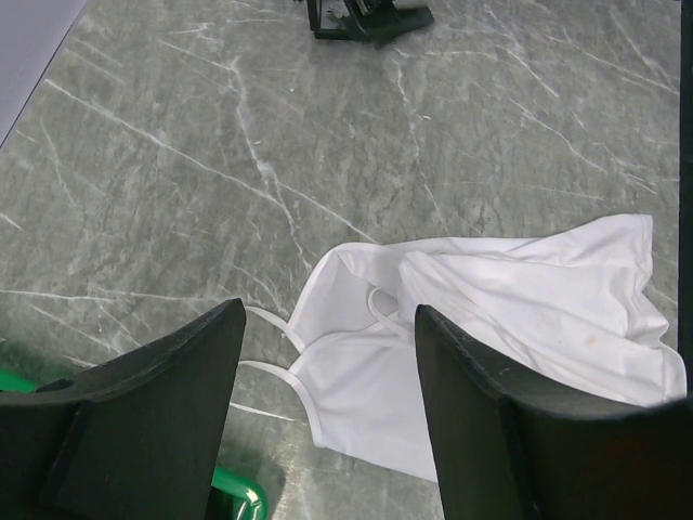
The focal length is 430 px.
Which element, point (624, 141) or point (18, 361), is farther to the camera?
point (624, 141)

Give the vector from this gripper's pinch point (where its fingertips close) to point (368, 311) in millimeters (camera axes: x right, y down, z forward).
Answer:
(28, 27, 245)

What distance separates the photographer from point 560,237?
416mm

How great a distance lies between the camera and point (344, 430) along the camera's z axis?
35.6 cm

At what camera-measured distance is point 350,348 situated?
1.248 ft

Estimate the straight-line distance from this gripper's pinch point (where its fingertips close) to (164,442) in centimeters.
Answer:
7.3

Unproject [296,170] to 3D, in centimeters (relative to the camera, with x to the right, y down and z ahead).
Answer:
(-5.1, -9.6, 44.1)

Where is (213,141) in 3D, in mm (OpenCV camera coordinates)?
(-140, -129, 449)

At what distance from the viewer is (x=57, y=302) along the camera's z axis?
39.2 centimetres

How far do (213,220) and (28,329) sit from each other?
19.4 cm

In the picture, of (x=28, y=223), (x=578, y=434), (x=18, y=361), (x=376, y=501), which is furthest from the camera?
(x=28, y=223)

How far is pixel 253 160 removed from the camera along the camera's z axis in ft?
1.456

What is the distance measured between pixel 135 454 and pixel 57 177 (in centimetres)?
45.7

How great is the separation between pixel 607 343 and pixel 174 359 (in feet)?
1.308

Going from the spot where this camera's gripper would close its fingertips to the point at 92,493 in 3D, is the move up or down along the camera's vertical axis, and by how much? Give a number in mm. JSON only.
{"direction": "down", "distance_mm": 19}

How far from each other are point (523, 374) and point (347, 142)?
1.308 feet

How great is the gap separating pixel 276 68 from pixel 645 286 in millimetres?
452

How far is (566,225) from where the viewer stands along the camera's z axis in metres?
0.430

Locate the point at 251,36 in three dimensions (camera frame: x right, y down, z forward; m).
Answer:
(-0.110, -0.266, 0.495)

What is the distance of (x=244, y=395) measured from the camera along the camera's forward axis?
371 mm

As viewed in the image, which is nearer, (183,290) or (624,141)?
(183,290)

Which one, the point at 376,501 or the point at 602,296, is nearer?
the point at 376,501

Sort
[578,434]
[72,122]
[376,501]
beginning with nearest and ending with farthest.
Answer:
[578,434] < [376,501] < [72,122]

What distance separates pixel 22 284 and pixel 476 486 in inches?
18.01

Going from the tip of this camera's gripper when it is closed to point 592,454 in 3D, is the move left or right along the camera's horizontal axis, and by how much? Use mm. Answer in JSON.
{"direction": "right", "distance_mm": 34}

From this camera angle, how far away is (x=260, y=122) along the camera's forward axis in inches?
18.04

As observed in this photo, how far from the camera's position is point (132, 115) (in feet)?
1.500
